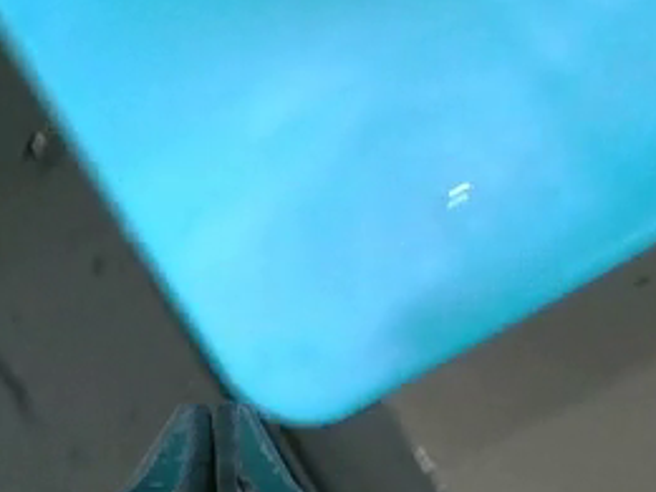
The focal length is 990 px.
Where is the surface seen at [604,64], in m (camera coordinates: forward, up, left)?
(0.201, 0.035, -0.054)

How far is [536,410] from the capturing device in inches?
10.77

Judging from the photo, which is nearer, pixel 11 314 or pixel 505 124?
pixel 505 124

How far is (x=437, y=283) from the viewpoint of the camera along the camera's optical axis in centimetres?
21.0

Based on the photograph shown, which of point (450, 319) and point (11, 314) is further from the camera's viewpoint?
point (11, 314)

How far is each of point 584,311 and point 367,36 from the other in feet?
0.341

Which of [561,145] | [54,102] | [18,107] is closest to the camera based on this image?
[561,145]

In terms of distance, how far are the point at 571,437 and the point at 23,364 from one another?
0.542 ft

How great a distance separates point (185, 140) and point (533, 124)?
7.5cm

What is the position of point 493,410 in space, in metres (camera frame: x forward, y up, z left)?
(0.276, -0.045, -0.045)

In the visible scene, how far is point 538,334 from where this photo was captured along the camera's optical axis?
27.2 cm

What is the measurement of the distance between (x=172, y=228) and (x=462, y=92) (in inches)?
2.75

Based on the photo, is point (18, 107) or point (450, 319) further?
point (18, 107)

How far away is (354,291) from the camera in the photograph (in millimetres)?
215

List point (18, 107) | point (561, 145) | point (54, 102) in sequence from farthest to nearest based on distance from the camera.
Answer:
point (18, 107), point (54, 102), point (561, 145)

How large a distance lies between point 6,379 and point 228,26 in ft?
0.491

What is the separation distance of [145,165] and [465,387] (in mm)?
112

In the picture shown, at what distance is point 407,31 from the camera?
208mm

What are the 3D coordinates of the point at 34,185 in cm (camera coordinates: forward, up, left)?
(30.3, 1.9, 9.2)

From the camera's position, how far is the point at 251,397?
0.731 ft

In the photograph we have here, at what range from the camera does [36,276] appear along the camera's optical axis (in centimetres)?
30.3

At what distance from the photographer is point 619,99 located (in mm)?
200

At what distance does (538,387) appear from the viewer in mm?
273
